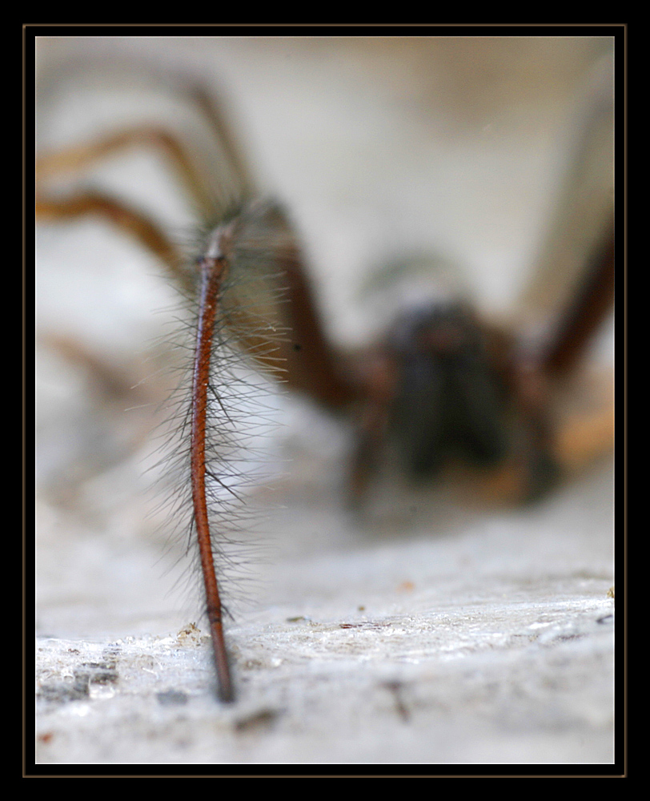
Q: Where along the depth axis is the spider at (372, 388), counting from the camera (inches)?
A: In camera coordinates, the spider at (372, 388) has a depth of 1.5in.
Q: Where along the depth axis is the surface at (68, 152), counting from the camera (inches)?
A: In camera coordinates, the surface at (68, 152) has a depth of 1.4in.
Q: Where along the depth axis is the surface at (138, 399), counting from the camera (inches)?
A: In camera coordinates, the surface at (138, 399) has a depth of 1.6in.
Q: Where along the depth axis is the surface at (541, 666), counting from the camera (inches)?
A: In camera coordinates, the surface at (541, 666) has a depth of 0.9in.
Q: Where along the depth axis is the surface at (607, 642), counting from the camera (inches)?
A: In camera coordinates, the surface at (607, 642) has a depth of 1.0in.
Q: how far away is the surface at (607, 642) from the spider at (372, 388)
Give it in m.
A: Measured point to point, the spider at (372, 388) and the surface at (607, 642) are 0.016m apart.
